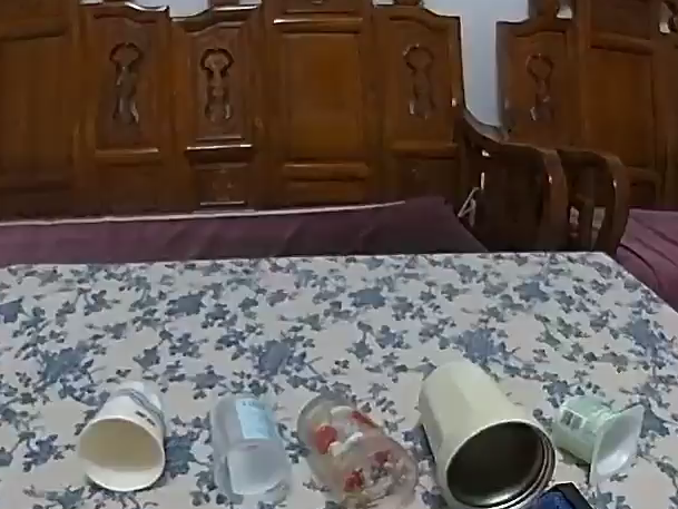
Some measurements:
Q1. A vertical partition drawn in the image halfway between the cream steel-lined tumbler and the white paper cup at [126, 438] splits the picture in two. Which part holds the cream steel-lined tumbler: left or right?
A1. Right

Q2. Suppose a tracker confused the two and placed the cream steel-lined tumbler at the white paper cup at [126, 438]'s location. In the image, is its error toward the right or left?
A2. Left

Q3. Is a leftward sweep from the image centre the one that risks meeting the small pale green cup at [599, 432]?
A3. No

